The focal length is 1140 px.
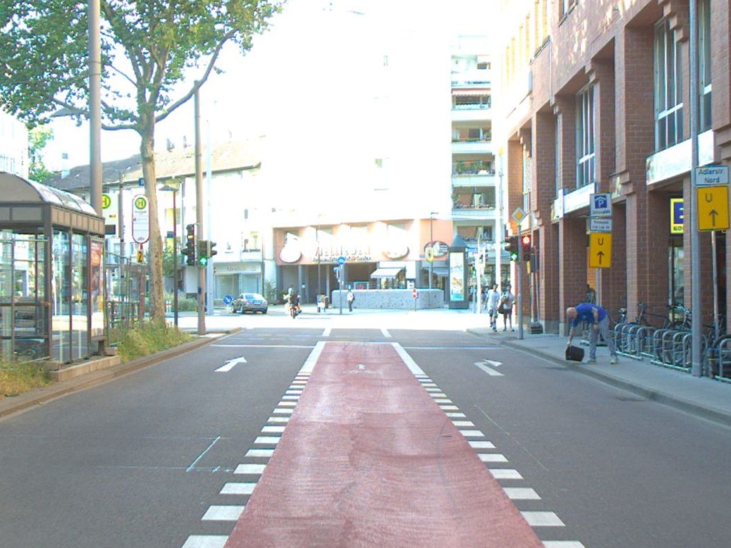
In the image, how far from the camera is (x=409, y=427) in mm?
13240

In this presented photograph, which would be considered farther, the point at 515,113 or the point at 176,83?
the point at 515,113

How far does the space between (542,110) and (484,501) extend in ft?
108

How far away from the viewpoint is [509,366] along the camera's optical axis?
24.4m

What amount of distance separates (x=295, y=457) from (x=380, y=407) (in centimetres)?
493

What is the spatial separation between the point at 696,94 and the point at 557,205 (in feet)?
44.4

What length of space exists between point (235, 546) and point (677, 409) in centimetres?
1029

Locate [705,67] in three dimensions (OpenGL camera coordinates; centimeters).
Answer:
(705, 409, -2362)

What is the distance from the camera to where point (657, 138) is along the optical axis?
2712 cm

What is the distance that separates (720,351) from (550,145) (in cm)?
2189

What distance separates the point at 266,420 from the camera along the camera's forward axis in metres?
13.5

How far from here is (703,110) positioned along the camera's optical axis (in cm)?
2360

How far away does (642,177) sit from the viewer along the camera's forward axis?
27.1 meters

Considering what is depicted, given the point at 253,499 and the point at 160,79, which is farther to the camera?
the point at 160,79

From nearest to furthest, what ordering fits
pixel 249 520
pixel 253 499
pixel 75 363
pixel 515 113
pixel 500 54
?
1. pixel 249 520
2. pixel 253 499
3. pixel 75 363
4. pixel 515 113
5. pixel 500 54

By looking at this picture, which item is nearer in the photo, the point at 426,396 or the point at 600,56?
the point at 426,396

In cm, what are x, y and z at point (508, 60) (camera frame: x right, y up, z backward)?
(603, 856, -4803)

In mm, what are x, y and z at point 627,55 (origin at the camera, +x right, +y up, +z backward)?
(6240, 4953, -27173)

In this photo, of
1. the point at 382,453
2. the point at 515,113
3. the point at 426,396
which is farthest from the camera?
the point at 515,113

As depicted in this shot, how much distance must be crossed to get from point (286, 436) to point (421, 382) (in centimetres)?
771

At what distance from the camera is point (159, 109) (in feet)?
109

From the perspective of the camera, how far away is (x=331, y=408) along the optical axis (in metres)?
15.0

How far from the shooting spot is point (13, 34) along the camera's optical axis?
1362 inches
